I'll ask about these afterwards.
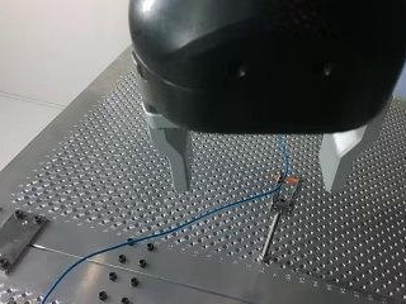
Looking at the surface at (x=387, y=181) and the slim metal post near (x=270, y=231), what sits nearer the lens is the slim metal post near (x=270, y=231).
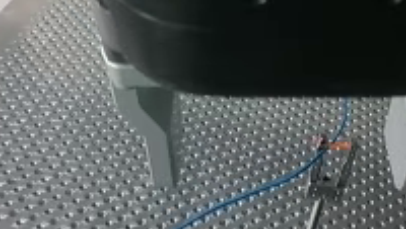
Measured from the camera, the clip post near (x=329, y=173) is 49.6 centimeters away.
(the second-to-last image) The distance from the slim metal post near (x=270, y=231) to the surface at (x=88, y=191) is 30.9 centimeters.
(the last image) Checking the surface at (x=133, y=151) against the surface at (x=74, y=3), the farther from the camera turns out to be the surface at (x=74, y=3).
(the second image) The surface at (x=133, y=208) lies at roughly 62.3 centimeters from the camera.
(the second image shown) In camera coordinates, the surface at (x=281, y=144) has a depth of 71.8 centimeters.
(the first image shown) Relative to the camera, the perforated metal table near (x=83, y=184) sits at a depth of 66.0 centimeters.
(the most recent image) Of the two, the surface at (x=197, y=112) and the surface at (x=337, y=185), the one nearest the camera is the surface at (x=337, y=185).
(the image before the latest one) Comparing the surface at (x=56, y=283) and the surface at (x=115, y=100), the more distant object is the surface at (x=115, y=100).
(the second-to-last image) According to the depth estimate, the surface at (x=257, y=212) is 64.5 centimeters from the camera.
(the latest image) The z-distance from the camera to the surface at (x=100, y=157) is 67.9 centimeters.
